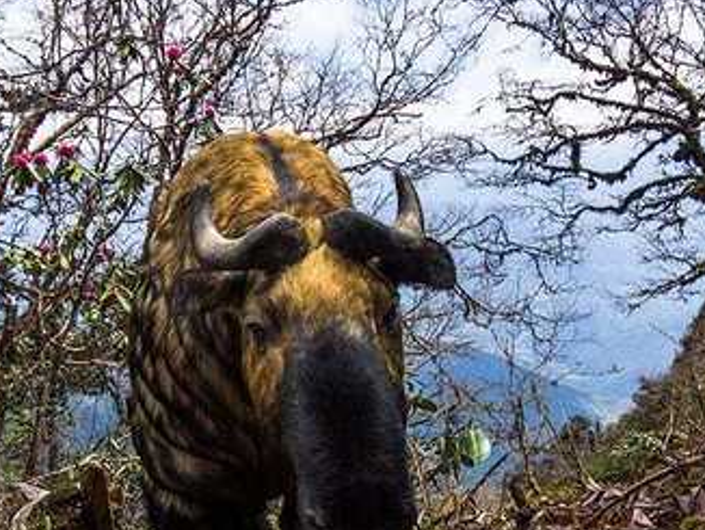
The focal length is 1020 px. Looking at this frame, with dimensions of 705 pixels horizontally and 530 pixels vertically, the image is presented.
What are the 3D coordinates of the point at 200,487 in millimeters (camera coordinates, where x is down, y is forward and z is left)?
(827, 3736, 565)

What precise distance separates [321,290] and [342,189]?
1.31 m

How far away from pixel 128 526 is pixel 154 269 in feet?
10.6

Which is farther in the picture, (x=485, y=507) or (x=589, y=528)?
(x=485, y=507)

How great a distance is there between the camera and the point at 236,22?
42.4 feet

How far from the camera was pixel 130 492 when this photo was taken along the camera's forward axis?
7.67 meters

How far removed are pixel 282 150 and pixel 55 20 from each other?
824cm

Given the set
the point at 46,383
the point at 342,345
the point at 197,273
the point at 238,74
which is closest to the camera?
the point at 342,345

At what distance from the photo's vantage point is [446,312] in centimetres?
1392

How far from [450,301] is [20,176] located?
293 inches

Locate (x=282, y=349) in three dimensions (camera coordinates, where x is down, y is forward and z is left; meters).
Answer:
(0.26, 3.11, 0.21)

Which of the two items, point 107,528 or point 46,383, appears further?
point 46,383

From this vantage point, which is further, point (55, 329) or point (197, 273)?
point (55, 329)

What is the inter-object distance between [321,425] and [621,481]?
2.43 m

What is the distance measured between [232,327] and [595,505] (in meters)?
1.67

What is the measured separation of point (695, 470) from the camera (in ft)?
12.8

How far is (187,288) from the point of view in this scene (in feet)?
12.3

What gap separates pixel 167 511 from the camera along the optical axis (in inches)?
151

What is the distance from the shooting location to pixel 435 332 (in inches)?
574

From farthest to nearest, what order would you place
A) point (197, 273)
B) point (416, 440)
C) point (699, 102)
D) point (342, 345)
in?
point (699, 102)
point (416, 440)
point (197, 273)
point (342, 345)

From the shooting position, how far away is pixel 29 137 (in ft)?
33.7

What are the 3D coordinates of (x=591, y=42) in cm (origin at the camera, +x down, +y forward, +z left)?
(-357, 1665, -386)

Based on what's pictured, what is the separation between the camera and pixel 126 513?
700 cm
